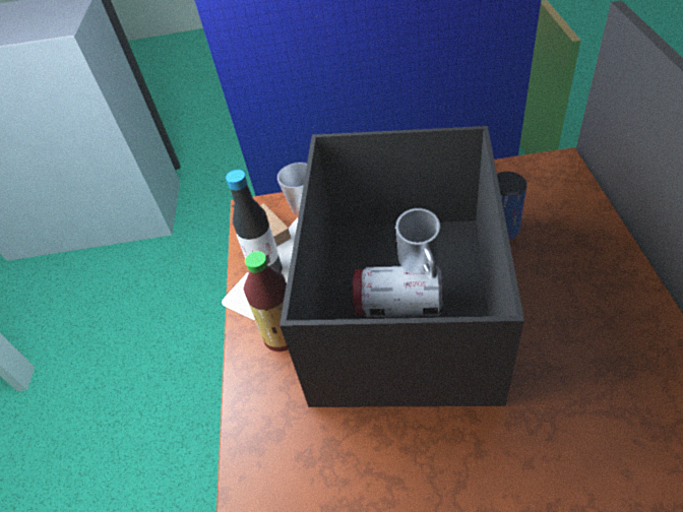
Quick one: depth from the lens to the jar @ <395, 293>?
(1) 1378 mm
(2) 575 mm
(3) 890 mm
3
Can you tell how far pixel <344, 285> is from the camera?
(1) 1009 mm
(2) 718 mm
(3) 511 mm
1
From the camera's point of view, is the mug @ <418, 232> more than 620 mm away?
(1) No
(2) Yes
2
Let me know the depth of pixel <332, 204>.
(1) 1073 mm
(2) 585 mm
1
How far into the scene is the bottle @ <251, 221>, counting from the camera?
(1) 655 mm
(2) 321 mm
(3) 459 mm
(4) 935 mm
4
